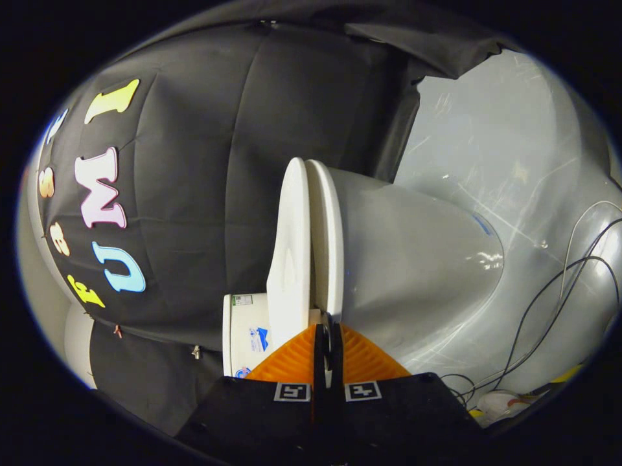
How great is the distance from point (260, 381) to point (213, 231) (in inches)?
29.76

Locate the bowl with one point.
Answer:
(420,265)

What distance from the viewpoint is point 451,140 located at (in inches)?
16.94

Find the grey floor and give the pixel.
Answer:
[492,129]

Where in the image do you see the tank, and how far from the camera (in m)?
[242, 333], 0.489 m

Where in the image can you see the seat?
[330, 239]

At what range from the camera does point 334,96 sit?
545 millimetres

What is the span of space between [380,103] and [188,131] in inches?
25.23

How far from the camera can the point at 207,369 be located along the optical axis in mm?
994

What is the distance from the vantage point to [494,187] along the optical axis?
31.6 centimetres

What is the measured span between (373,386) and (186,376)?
1.632 metres

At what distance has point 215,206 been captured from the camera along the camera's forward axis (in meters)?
0.686

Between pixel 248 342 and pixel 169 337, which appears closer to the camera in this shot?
pixel 248 342

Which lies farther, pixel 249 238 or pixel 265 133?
pixel 249 238

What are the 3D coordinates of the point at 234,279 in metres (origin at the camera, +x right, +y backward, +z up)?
(-0.344, -0.881, -0.234)

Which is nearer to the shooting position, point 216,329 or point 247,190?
point 247,190

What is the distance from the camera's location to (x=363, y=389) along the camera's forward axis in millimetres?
59

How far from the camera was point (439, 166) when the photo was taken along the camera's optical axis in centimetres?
47.4

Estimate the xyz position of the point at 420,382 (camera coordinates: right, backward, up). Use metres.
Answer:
(0.042, -0.056, -0.069)

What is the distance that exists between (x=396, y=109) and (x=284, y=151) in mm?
445

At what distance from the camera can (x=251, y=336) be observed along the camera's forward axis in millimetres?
483
